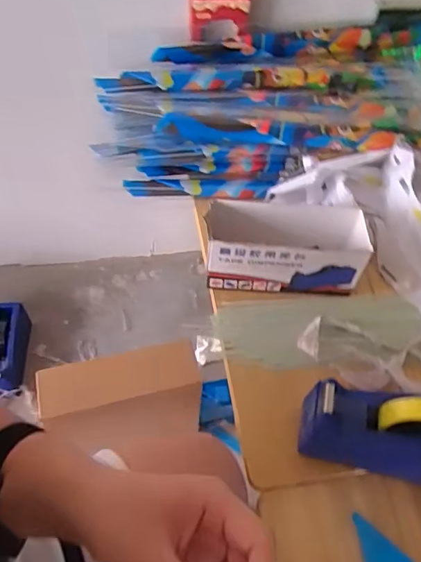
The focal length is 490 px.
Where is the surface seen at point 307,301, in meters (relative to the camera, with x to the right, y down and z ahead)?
(0.137, 0.029, 0.692)

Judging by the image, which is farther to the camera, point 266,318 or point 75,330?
point 75,330

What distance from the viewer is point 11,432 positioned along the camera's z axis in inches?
14.45

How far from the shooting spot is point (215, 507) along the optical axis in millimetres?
296

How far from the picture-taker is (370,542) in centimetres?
52.5

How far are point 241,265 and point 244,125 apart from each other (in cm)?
27.2

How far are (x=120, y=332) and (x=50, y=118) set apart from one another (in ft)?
1.756

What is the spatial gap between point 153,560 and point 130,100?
69.4 cm

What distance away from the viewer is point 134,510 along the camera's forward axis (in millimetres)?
299

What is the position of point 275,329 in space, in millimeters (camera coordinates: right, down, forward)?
(87, 66, 665)

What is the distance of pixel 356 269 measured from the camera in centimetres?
64.9

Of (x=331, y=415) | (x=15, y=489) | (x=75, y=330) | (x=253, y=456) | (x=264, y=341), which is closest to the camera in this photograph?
(x=15, y=489)

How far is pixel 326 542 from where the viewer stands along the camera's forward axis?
531mm

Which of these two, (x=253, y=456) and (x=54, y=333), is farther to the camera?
(x=54, y=333)

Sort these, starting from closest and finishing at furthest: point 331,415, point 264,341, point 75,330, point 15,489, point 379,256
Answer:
1. point 15,489
2. point 331,415
3. point 264,341
4. point 379,256
5. point 75,330

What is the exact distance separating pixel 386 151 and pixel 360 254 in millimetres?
250

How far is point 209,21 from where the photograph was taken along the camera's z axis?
0.845 meters

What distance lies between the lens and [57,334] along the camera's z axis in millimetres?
1209

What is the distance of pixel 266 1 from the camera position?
824 mm

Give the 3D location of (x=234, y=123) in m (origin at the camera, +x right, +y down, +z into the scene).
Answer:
(0.039, -0.256, 0.800)

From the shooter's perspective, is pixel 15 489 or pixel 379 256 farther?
pixel 379 256

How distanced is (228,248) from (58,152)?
1.522 feet

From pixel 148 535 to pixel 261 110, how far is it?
0.697m
